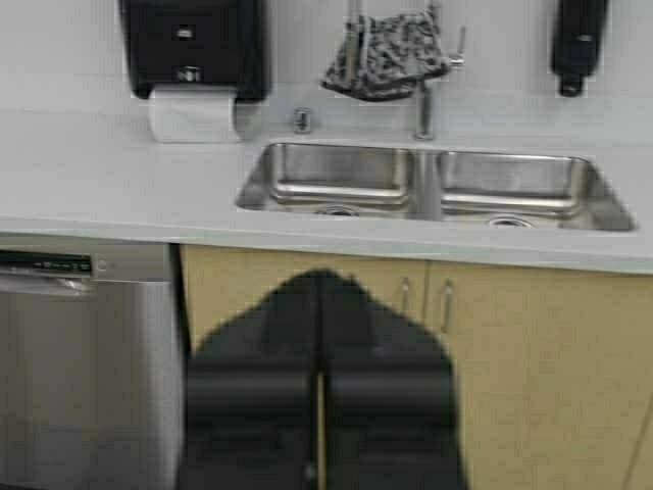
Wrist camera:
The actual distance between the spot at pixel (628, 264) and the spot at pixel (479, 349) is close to 0.3 metres.
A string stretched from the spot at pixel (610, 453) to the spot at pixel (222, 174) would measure 0.9 metres.
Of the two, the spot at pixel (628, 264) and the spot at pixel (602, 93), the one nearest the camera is the spot at pixel (628, 264).
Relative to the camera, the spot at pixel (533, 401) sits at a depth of 1.3 metres.
